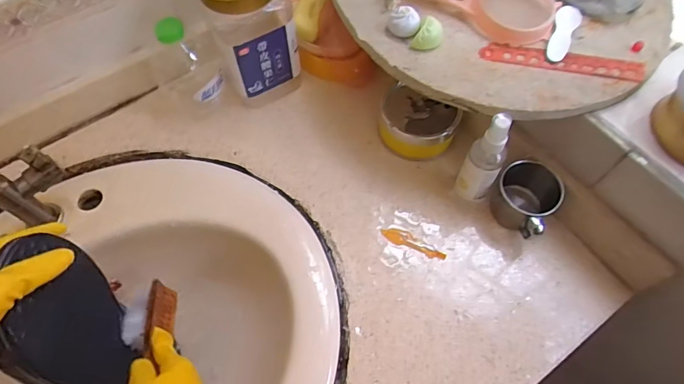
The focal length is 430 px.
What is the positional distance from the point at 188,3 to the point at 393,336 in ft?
1.59

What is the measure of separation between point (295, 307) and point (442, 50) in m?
0.31

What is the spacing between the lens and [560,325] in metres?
0.46

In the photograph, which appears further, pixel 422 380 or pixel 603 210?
pixel 603 210

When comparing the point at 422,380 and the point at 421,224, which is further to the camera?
the point at 421,224

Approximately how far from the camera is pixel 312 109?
23.38 inches

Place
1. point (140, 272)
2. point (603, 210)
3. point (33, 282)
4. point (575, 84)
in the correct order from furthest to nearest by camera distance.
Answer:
point (140, 272), point (603, 210), point (575, 84), point (33, 282)

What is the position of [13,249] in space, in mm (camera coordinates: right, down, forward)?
(-270, 47, 353)

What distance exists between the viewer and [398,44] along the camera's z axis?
0.46 m

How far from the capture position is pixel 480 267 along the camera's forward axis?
0.49 meters

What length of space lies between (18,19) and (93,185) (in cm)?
19.5

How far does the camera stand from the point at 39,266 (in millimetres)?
353

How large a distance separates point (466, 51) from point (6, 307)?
0.46m

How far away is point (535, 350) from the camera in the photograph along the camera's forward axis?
17.55 inches

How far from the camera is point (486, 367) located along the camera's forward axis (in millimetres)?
440

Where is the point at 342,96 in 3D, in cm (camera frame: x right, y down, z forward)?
(0.0, -13.3, 60.1)

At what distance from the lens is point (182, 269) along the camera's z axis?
57.7 centimetres

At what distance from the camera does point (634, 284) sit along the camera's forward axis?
1.522 feet

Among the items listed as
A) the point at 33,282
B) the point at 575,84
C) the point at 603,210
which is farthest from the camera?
the point at 603,210

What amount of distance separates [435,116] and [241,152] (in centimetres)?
25.4

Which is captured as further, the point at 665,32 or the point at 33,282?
the point at 665,32

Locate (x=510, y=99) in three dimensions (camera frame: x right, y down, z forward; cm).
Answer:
(16.3, -8.9, 41.4)

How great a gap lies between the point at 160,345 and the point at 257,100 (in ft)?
1.12
